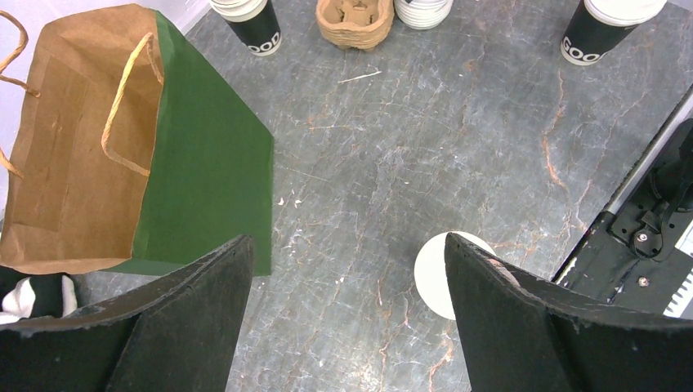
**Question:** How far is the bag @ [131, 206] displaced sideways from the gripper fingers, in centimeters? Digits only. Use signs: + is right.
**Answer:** -24.2

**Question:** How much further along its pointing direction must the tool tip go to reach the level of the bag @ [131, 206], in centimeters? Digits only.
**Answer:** 16.0

